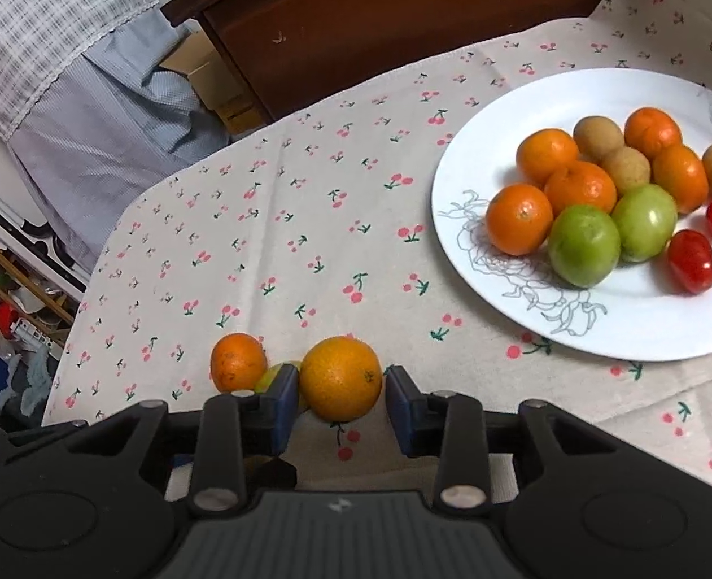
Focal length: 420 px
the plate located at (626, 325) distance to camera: 131 millimeters
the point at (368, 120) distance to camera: 307 millimeters
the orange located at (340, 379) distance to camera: 152 millimeters
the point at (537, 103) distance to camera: 227 millimeters
